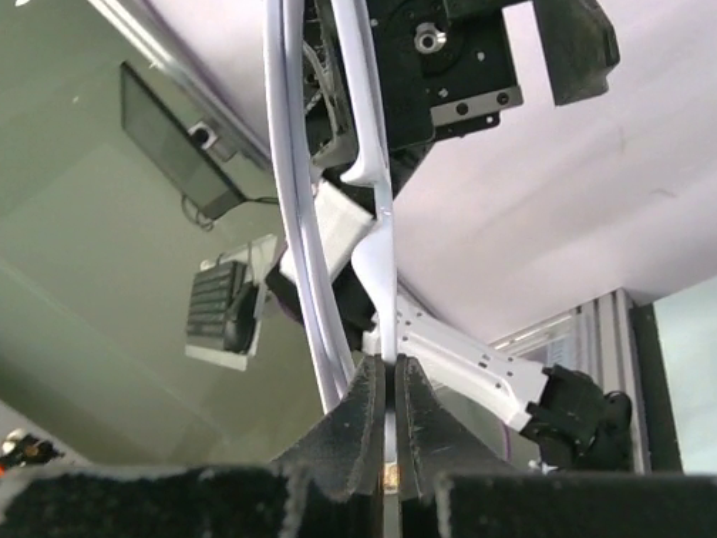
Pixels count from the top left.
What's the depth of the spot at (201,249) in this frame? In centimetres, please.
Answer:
about 114.2 centimetres
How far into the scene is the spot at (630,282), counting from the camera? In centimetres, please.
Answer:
about 80.9 centimetres
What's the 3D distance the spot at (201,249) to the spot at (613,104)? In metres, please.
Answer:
about 0.800 metres
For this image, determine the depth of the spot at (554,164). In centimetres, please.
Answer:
about 74.2 centimetres
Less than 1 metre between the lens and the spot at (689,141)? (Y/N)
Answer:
Y
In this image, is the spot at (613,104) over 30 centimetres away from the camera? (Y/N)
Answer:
Y
